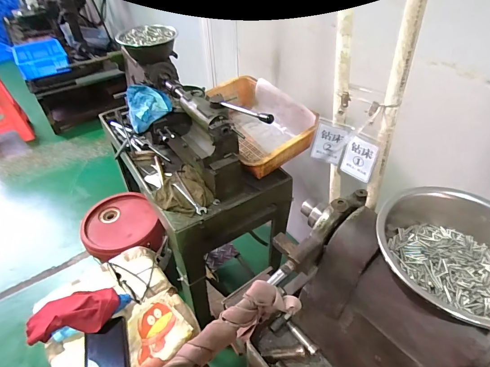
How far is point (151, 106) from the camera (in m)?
0.82
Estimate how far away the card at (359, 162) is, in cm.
61.1
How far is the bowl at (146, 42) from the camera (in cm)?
92.3
